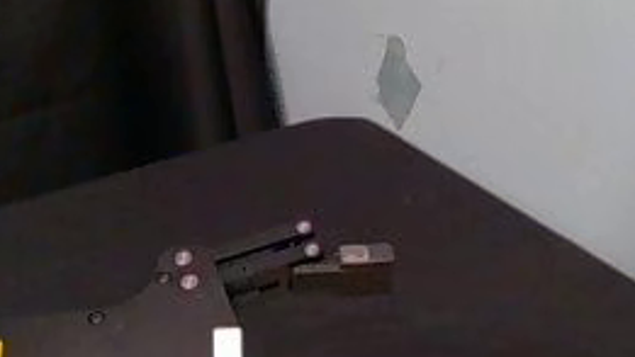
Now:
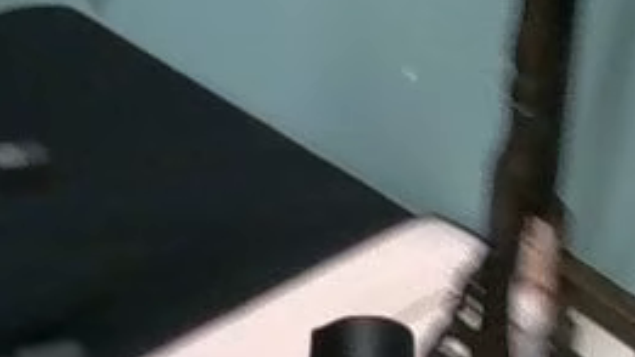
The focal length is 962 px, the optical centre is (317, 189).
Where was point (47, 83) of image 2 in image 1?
[350, 194]
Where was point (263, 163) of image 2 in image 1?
[577, 286]
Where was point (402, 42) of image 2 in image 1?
out of view
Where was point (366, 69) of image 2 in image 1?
out of view
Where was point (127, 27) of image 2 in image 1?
[428, 143]
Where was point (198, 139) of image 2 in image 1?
[505, 257]
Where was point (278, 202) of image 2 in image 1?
[595, 328]
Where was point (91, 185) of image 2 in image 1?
[395, 297]
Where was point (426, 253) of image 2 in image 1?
out of view
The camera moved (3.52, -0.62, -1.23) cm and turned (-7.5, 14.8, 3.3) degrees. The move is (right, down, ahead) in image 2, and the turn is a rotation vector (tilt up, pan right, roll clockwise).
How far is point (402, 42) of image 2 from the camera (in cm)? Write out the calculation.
Match in image 1: out of view, so can't triangulate
Estimated depth ~ 47.8 cm
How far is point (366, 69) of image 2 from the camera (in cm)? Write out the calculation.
Match in image 1: out of view, so can't triangulate
Estimated depth ~ 50.8 cm
